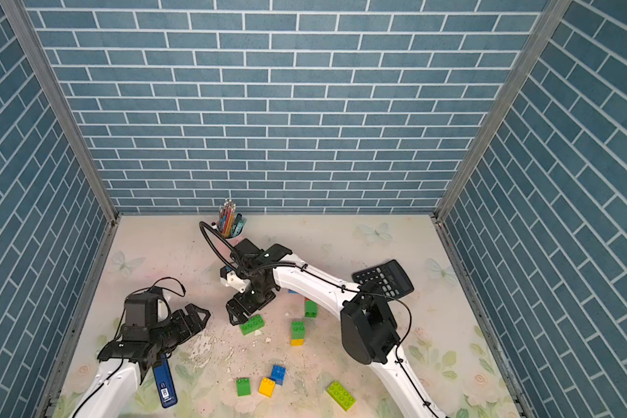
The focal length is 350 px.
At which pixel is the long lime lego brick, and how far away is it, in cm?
(338, 391), 83.6 cm
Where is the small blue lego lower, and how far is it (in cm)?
(278, 373), 83.8 cm
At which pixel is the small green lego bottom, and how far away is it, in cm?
(243, 383), 83.8 cm
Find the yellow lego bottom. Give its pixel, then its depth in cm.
(266, 387), 83.7 cm
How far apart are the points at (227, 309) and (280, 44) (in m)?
0.66
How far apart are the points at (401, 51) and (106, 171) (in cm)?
92.3
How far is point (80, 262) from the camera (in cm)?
106.7
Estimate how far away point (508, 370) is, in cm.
93.6
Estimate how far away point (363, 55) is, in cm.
85.2
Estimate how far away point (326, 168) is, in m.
1.12
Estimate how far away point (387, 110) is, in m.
0.97
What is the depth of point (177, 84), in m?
0.91
